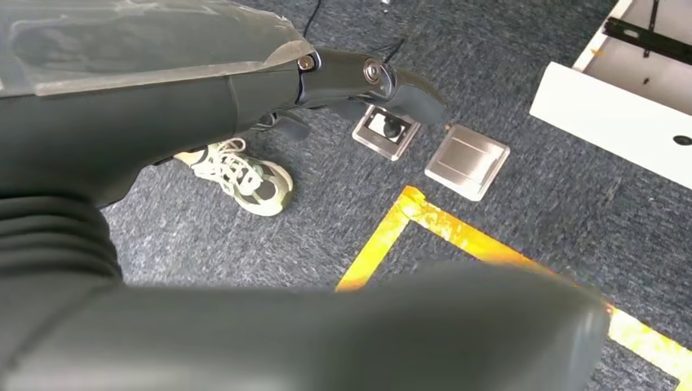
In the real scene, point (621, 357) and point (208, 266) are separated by 78.1 centimetres, point to point.
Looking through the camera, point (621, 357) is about 55.5 centimetres away.
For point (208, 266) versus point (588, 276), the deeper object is point (208, 266).
